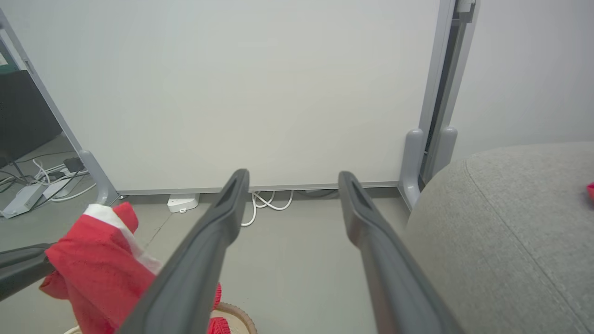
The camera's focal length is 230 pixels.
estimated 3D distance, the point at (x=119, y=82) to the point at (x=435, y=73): 750mm
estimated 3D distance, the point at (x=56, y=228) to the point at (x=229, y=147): 727mm
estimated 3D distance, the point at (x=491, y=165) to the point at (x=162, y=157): 752mm
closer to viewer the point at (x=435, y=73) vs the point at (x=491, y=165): the point at (x=491, y=165)
